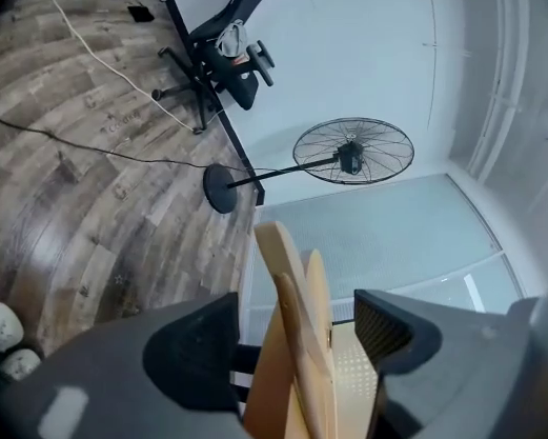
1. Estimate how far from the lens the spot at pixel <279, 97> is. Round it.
Around 1.10 m
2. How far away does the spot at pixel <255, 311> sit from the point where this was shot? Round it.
Around 1.11 m
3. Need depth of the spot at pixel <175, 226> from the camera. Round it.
Around 0.77 m
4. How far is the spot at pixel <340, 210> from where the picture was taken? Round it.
Around 1.39 m
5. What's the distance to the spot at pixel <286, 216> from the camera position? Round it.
Around 1.58 m
